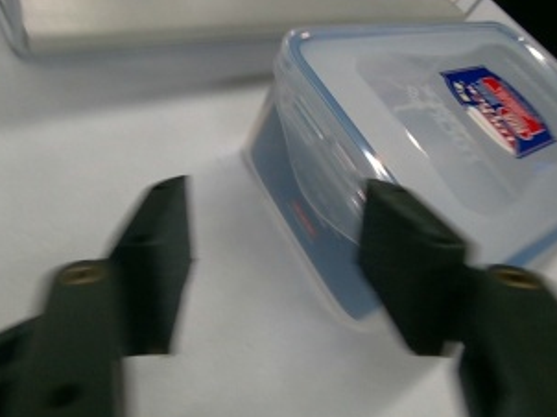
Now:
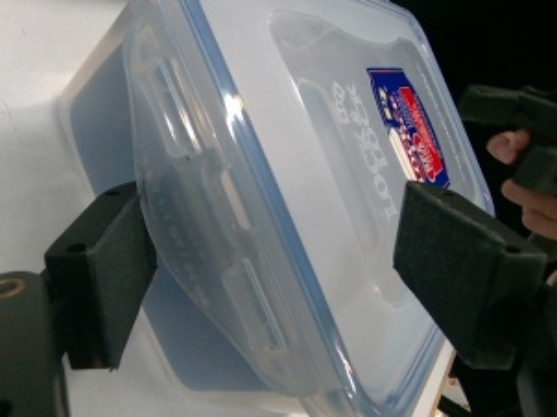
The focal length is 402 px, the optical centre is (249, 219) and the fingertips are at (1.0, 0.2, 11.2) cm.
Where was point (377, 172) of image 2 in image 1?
[455, 134]
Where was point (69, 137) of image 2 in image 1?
[251, 164]
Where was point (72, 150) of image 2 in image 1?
[254, 171]
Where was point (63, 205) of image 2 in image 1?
[253, 205]
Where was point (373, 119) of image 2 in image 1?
[449, 102]
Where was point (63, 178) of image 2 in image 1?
[250, 190]
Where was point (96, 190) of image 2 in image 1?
[270, 190]
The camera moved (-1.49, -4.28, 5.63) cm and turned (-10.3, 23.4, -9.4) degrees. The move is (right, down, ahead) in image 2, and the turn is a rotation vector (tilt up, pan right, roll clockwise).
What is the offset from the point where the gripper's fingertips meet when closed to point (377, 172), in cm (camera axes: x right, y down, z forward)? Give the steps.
In image 1: (455, 134)
Lens distortion: small
With the camera's turn undone = (455, 134) rotated by (10.3, -23.4, 9.4) degrees = (296, 89)
Shift in y = 89 - 172 = -83 px
Pixels from centre = 89 - 219 = -130 px
Depth = (focal length × move down - pixels from centre × move ahead) / shift = (402 × (-4.28) - (-130) × 5.63) / (-83) = (-1720.56 - (-731.9)) / (-83) = -988.66 / (-83) = 11.9 cm
Right of the camera = (x - centre x) × depth / focal length = (377 - 249) × 11.9 / 402 = 3.8 cm
Down from the camera = (y - centre y) × depth / focal length = (172 - 219) × 11.9 / 402 = -1.4 cm
Offset = (right, down, depth) - fingertips = (3.8, -1.4, 11.9) - (1.0, 0.2, 11.2) = (2.8, -1.6, 0.7) cm
Between the fingers? maybe
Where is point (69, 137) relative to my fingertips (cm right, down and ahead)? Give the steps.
In image 1: (251, 164)
Lens distortion: small
With the camera's turn undone = (251, 164) rotated by (10.3, -23.4, 9.4) degrees = (91, 65)
Shift in y = 65 - 137 = -72 px
Pixels from centre = 65 - 219 = -154 px
Depth = (focal length × move down - pixels from centre × move ahead) / shift = (402 × (-4.28) - (-154) × 5.63) / (-72) = (-1720.56 - (-867.02)) / (-72) = -853.54 / (-72) = 11.9 cm
Right of the camera = (x - centre x) × depth / focal length = (69 - 249) × 11.9 / 402 = -5.3 cm
Down from the camera = (y - centre y) × depth / focal length = (137 - 219) × 11.9 / 402 = -2.4 cm
Offset = (right, down, depth) - fingertips = (-5.3, -2.4, 11.9) - (1.0, 0.2, 11.2) = (-6.3, -2.6, 0.7) cm
Between the fingers? no
